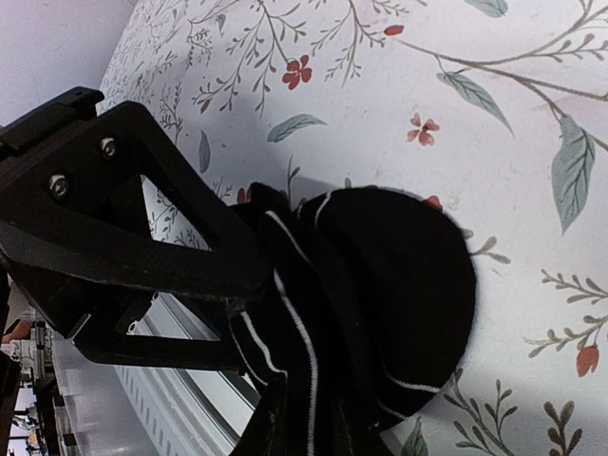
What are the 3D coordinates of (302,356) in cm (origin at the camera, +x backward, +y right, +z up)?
(-8.6, -0.1, -3.7)

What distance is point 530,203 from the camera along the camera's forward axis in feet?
0.23

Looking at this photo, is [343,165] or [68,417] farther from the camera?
[68,417]

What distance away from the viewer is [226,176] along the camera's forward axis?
0.512 feet

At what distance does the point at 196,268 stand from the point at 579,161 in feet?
0.35

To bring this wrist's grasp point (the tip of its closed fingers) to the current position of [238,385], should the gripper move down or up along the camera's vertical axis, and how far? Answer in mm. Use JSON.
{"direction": "down", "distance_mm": 19}

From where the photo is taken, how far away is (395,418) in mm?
80

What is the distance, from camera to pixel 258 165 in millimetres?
141

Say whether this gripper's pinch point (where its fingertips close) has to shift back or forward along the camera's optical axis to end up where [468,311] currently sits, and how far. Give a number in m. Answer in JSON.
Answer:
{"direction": "back", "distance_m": 0.018}

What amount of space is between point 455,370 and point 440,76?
8.8 cm

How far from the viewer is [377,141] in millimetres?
103

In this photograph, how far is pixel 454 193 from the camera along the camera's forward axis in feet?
0.27

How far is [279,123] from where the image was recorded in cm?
13.6

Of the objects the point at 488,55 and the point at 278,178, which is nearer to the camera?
the point at 488,55

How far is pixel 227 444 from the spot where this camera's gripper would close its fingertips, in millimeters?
76

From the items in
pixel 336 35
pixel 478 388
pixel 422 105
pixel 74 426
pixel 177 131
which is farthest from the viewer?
pixel 74 426

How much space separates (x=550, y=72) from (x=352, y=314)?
3.62 inches

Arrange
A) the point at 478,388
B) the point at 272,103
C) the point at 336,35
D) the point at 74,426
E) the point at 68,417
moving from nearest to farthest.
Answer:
the point at 478,388, the point at 336,35, the point at 272,103, the point at 74,426, the point at 68,417

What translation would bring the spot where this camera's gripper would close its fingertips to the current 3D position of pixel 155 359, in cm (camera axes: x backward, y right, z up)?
(-1.6, -6.0, 0.0)

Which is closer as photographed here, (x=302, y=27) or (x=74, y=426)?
(x=302, y=27)

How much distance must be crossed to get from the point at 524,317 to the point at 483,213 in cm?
3.0

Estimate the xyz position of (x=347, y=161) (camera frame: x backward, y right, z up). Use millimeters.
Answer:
(-110, 14, 22)

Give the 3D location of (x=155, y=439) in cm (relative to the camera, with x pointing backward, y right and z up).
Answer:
(-17.8, -10.6, -15.1)

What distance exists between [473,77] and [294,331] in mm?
93

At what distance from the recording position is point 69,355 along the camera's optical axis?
0.43 m

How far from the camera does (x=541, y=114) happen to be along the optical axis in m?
0.07

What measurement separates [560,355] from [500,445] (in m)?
0.03
